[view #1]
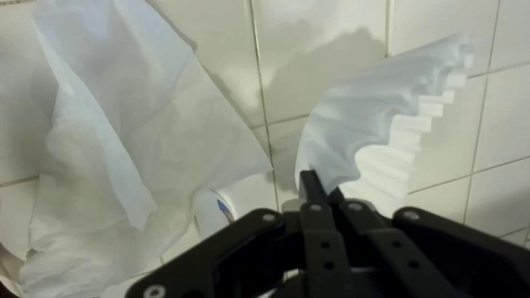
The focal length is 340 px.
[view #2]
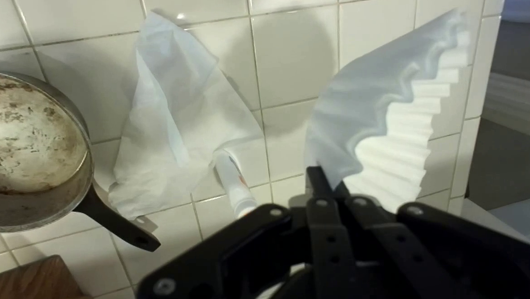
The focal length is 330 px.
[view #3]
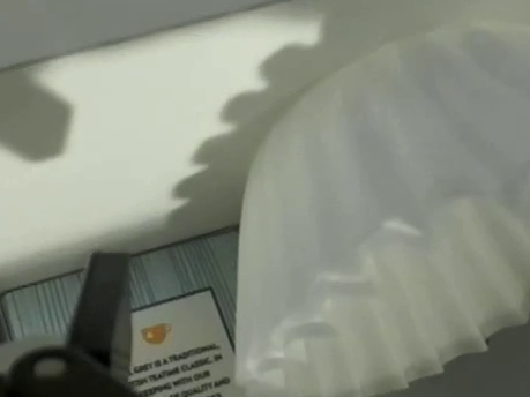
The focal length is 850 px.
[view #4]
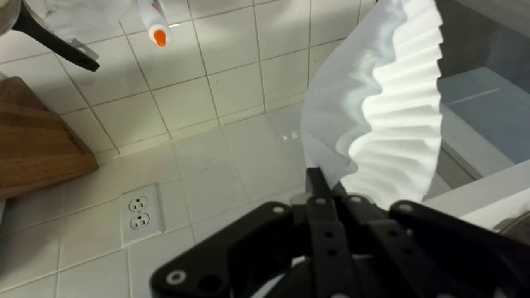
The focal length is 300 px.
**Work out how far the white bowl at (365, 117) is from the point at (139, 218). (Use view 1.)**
about 19.0 cm

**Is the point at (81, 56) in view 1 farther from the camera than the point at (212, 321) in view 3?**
no

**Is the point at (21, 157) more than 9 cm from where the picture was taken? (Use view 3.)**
yes

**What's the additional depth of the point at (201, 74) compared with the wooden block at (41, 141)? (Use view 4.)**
about 13.5 cm

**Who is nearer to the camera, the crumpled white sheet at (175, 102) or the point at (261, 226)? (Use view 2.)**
the point at (261, 226)

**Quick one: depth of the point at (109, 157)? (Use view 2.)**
about 39.5 cm

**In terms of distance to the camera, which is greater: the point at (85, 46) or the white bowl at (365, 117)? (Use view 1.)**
the point at (85, 46)

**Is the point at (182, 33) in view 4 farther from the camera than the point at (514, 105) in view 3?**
yes

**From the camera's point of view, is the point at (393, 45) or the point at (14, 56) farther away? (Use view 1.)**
the point at (393, 45)

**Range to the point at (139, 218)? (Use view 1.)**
about 25.9 cm

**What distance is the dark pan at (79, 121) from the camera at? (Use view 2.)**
about 32.4 cm

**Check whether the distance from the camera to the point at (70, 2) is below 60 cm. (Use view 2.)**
yes

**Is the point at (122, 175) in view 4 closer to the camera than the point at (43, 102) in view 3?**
no

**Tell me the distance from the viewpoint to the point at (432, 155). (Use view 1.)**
about 34.8 cm

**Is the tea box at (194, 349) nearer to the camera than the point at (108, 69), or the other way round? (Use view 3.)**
the point at (108, 69)

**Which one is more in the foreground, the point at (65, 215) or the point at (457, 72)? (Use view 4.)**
the point at (65, 215)

